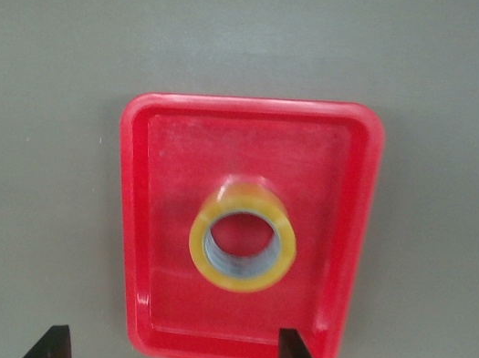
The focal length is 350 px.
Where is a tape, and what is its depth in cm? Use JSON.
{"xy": [255, 272], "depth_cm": 39.0}
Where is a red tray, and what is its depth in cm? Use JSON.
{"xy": [315, 149], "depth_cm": 37.9}
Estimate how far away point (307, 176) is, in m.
0.390
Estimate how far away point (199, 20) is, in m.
0.352
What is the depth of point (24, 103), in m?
0.403
